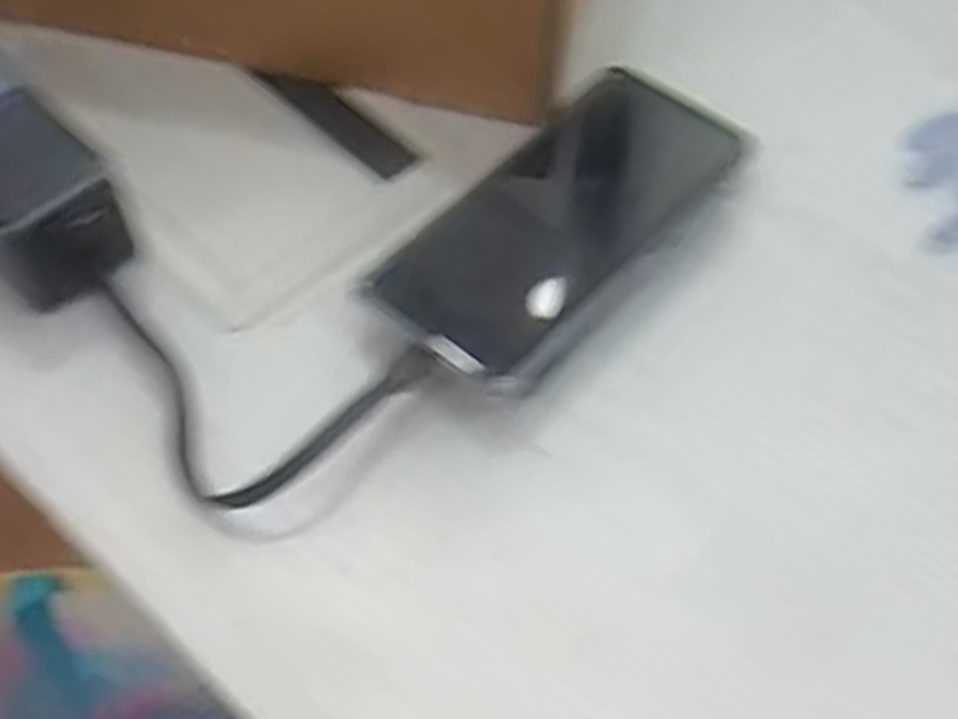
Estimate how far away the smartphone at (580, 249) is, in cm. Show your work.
Edges: (429, 352), (685, 99)
True size across the line of sight ≈ 14.4 cm
Size in the image = √((685 − 429)² + (352 − 99)²) = 360 px
Focal length ≈ 1120 px
Distance from the camera = focal length × true size / size in the image = 1120 × 14.4 / 360 = 44.8 cm
